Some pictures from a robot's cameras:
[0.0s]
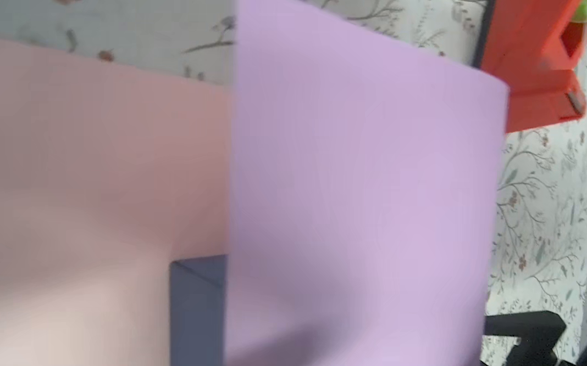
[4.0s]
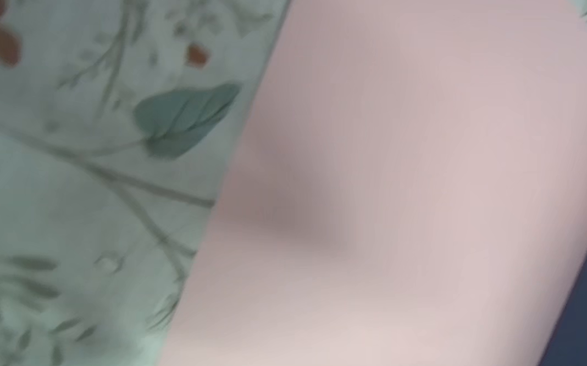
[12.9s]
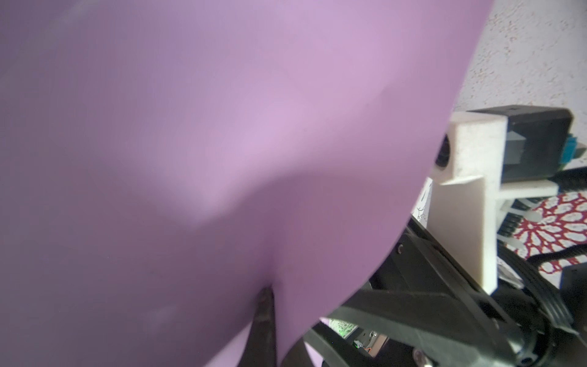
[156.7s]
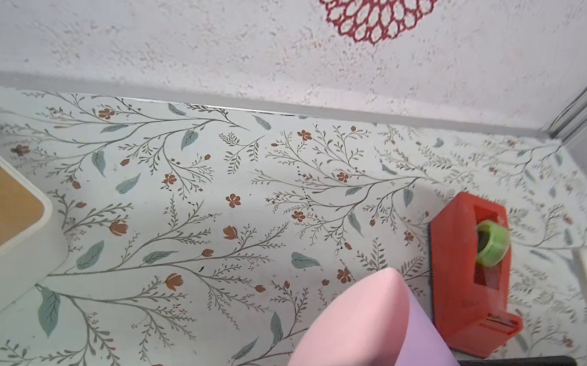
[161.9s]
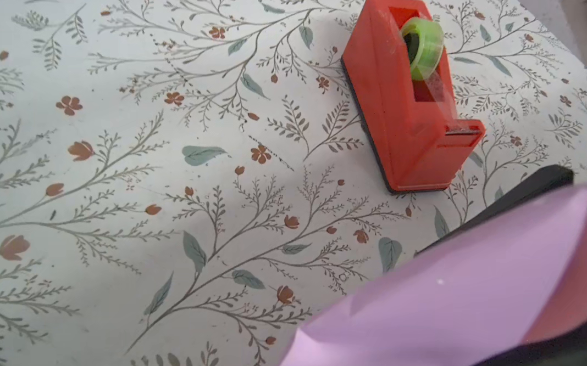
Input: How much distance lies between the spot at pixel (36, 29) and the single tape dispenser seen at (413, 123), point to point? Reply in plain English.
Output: The spot at pixel (36, 29) and the single tape dispenser seen at (413, 123) are 29.4cm apart.
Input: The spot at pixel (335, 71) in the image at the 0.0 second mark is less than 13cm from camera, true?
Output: yes
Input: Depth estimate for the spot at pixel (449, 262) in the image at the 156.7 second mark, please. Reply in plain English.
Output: The distance from the camera to the spot at pixel (449, 262) in the image at the 156.7 second mark comes out to 38.0cm.
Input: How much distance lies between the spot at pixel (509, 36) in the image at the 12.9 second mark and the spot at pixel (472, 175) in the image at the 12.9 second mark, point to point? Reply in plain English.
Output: The vector from the spot at pixel (509, 36) in the image at the 12.9 second mark to the spot at pixel (472, 175) in the image at the 12.9 second mark has a length of 53.8cm.
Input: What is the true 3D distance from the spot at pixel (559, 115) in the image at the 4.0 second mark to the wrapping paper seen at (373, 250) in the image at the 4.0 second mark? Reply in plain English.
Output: The distance of the spot at pixel (559, 115) in the image at the 4.0 second mark from the wrapping paper seen at (373, 250) in the image at the 4.0 second mark is about 11.1cm.
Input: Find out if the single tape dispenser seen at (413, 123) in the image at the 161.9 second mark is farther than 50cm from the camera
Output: no
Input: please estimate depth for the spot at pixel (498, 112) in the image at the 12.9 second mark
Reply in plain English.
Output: Seen from the camera, the spot at pixel (498, 112) in the image at the 12.9 second mark lies at a depth of 8.2cm.
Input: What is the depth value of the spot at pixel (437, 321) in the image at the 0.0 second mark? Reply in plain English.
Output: The camera sees the spot at pixel (437, 321) in the image at the 0.0 second mark at a depth of 13.4cm.
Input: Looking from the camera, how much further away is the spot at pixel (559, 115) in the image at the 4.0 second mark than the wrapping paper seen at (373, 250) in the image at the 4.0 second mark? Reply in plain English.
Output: Along the optical axis, the spot at pixel (559, 115) in the image at the 4.0 second mark is offset behind the wrapping paper seen at (373, 250) in the image at the 4.0 second mark by 3.1cm.
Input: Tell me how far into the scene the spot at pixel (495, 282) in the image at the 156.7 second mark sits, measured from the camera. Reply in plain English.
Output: The camera is separated from the spot at pixel (495, 282) in the image at the 156.7 second mark by 35.5cm.
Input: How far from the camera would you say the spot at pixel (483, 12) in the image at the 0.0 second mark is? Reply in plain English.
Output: The camera sees the spot at pixel (483, 12) in the image at the 0.0 second mark at a depth of 28.8cm.
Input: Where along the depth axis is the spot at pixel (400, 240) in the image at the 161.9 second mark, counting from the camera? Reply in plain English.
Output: Relative to the camera, the spot at pixel (400, 240) in the image at the 161.9 second mark sits at a depth of 27.5cm.
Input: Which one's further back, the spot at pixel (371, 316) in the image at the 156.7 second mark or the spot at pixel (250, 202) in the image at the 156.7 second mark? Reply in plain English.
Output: Of the spot at pixel (371, 316) in the image at the 156.7 second mark and the spot at pixel (250, 202) in the image at the 156.7 second mark, the more remote from the camera is the spot at pixel (250, 202) in the image at the 156.7 second mark.
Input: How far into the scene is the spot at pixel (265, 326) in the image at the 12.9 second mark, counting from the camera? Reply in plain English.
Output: The range from the camera to the spot at pixel (265, 326) in the image at the 12.9 second mark is 6.9cm.
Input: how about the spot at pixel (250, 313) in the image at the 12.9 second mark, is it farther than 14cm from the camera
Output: no
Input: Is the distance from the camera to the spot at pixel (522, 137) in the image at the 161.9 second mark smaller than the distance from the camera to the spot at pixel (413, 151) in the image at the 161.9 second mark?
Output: no
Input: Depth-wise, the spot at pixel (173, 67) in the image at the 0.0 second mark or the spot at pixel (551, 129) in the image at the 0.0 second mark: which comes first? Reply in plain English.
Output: Between the spot at pixel (173, 67) in the image at the 0.0 second mark and the spot at pixel (551, 129) in the image at the 0.0 second mark, the one closer to the camera is the spot at pixel (173, 67) in the image at the 0.0 second mark.
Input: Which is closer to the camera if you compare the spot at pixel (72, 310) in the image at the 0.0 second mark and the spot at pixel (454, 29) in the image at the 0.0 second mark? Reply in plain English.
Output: Weighing the spot at pixel (72, 310) in the image at the 0.0 second mark against the spot at pixel (454, 29) in the image at the 0.0 second mark for camera distance, the nearer is the spot at pixel (72, 310) in the image at the 0.0 second mark.
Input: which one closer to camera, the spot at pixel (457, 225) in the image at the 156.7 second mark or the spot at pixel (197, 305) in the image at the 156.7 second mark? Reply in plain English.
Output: Weighing the spot at pixel (457, 225) in the image at the 156.7 second mark against the spot at pixel (197, 305) in the image at the 156.7 second mark for camera distance, the nearer is the spot at pixel (197, 305) in the image at the 156.7 second mark.
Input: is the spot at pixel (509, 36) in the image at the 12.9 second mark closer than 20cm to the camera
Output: no
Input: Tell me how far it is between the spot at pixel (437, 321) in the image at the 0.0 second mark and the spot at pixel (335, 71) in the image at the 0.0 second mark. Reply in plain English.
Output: In the real scene, the spot at pixel (437, 321) in the image at the 0.0 second mark and the spot at pixel (335, 71) in the image at the 0.0 second mark are separated by 9.6cm, point to point.
